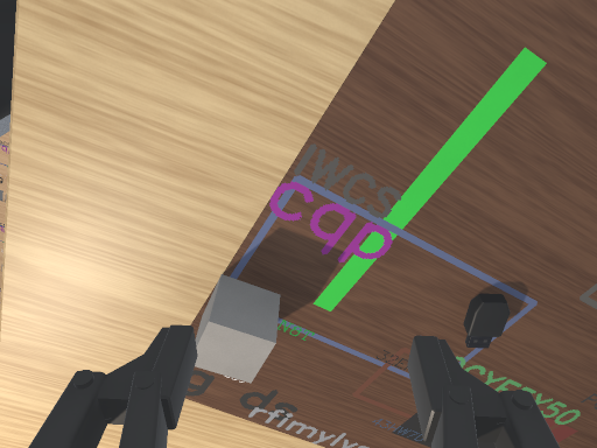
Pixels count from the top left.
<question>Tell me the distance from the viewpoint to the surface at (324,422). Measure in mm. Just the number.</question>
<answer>298</answer>
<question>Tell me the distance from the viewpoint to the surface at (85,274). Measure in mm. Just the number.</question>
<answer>231</answer>
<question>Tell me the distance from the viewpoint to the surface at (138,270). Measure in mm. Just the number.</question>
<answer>228</answer>
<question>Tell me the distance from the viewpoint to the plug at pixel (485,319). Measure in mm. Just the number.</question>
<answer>227</answer>
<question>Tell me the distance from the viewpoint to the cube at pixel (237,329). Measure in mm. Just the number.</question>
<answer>203</answer>
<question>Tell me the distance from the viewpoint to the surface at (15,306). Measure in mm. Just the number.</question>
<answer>245</answer>
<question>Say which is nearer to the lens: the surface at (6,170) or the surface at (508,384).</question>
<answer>surface at (508,384)</answer>
